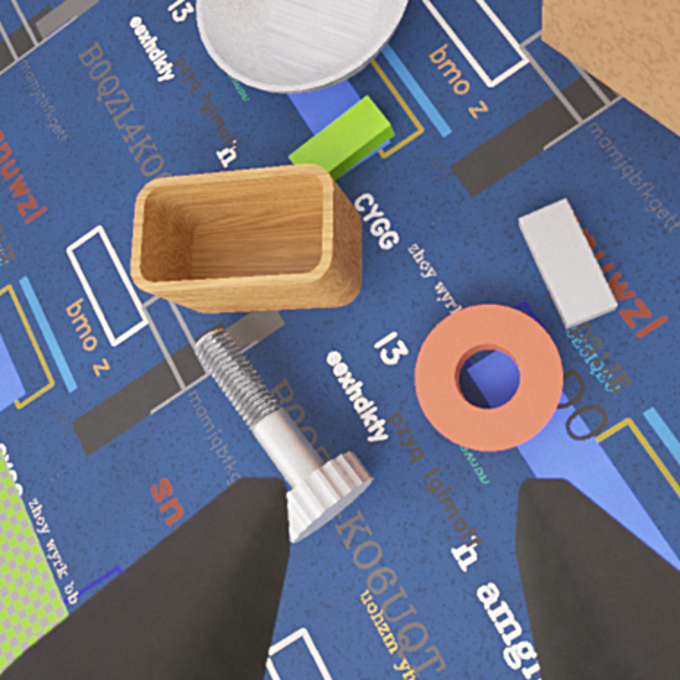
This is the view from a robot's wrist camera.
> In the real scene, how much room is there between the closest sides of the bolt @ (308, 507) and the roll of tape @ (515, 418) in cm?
3.9
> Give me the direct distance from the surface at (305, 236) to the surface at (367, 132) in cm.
6.7
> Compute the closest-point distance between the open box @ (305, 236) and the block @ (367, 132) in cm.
0.7
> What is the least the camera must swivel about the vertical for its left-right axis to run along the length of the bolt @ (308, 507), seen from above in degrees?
51
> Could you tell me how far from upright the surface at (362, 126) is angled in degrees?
90
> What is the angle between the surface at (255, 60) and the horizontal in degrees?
40
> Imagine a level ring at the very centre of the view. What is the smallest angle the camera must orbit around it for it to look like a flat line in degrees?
71
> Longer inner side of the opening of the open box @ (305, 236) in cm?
9.6
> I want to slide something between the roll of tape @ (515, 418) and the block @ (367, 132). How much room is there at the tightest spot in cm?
10.9
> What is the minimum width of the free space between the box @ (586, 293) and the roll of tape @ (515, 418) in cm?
1.1
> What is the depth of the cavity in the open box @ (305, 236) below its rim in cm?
4.9
